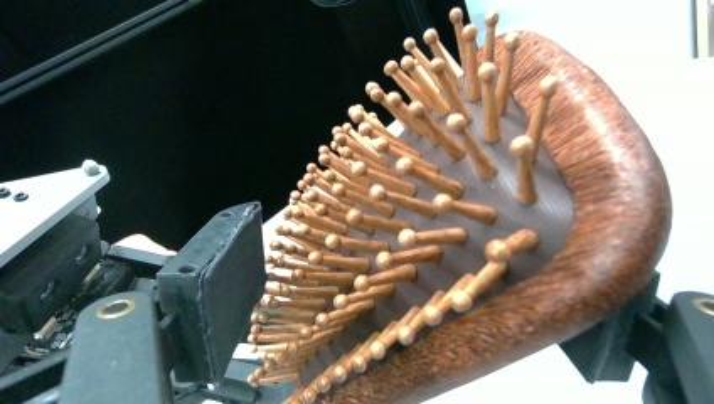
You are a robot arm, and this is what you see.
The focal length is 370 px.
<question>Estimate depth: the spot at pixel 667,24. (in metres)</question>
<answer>approx. 1.09 metres</answer>
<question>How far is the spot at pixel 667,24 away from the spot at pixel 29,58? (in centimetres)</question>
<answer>approx. 179 centimetres</answer>
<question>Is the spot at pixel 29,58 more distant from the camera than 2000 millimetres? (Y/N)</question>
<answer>N</answer>
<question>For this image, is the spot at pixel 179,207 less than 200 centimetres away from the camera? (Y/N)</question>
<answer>Y</answer>
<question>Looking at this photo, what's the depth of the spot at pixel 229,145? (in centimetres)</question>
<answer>approx. 128 centimetres</answer>
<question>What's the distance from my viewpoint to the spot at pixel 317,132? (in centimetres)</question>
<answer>approx. 144 centimetres</answer>
